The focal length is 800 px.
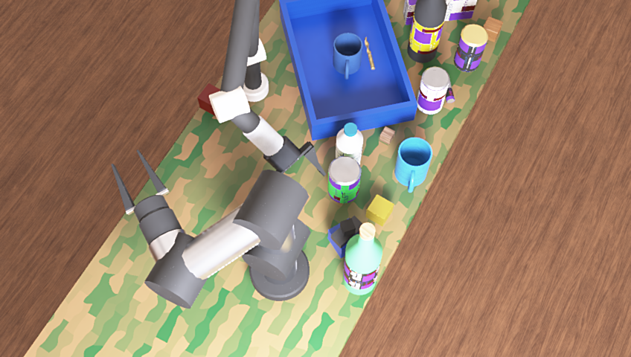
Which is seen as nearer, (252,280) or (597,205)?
(252,280)

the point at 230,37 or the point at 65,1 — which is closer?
the point at 230,37

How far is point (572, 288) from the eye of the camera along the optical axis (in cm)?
268.2

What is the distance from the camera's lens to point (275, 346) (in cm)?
173.8

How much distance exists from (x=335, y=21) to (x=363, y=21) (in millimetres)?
75

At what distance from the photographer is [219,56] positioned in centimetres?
307.4

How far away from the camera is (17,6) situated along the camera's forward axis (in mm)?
3174

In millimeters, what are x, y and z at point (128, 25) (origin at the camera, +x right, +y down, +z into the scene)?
(-738, -603, 3136)

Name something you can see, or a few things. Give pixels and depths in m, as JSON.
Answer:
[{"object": "block", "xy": [492, 28], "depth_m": 2.049}]

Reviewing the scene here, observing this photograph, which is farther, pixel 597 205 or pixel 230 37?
pixel 597 205

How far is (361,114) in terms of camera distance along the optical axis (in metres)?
1.900

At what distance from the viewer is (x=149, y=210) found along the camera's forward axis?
61.02 inches

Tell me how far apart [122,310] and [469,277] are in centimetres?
133.0

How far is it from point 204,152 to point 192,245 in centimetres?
47.8

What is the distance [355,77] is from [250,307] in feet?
2.133

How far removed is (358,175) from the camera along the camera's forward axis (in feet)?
5.881

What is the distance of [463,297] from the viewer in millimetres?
2666

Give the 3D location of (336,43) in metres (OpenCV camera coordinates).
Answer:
(0.053, -0.340, 2.002)
